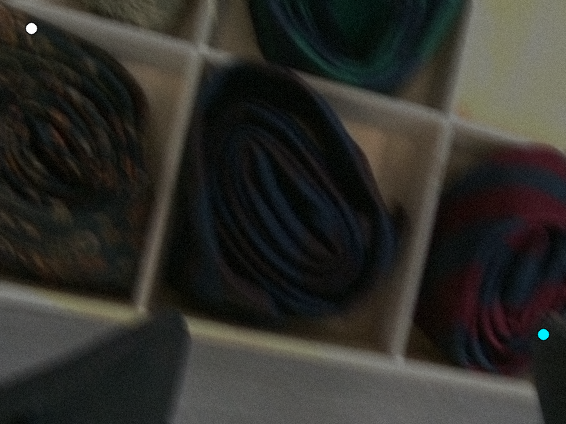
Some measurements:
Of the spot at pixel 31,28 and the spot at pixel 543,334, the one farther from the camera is the spot at pixel 31,28.
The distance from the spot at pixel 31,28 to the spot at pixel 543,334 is 22.6 centimetres.
